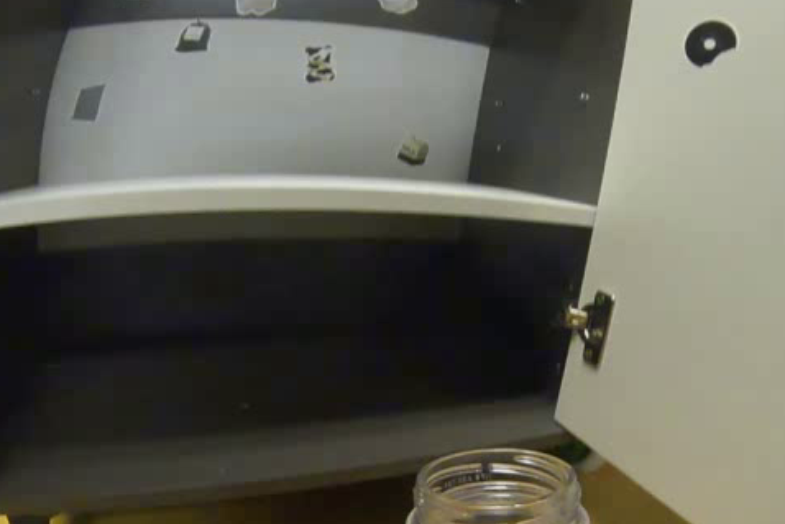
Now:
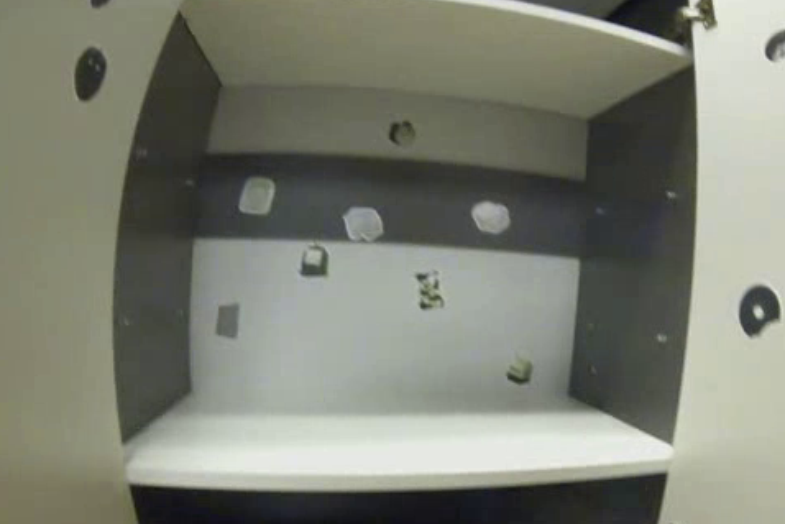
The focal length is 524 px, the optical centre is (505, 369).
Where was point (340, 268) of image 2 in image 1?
[222, 43]
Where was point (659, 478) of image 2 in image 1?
[581, 236]
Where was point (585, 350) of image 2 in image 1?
[489, 130]
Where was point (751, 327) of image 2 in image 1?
[700, 57]
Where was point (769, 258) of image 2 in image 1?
[722, 1]
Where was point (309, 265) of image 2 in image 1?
[188, 41]
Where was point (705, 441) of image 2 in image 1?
[641, 185]
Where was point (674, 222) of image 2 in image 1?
out of view
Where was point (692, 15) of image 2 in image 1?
out of view
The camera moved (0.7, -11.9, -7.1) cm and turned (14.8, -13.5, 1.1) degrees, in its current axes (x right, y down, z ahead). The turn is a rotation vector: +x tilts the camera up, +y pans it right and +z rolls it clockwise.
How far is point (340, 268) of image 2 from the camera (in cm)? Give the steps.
Same point in image 1: (222, 43)
Lens distortion: too large to triangulate
Estimated depth: about 58.3 cm
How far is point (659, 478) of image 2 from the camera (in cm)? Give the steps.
Same point in image 1: (581, 236)
Lens distortion: too large to triangulate
Estimated depth: about 45.9 cm
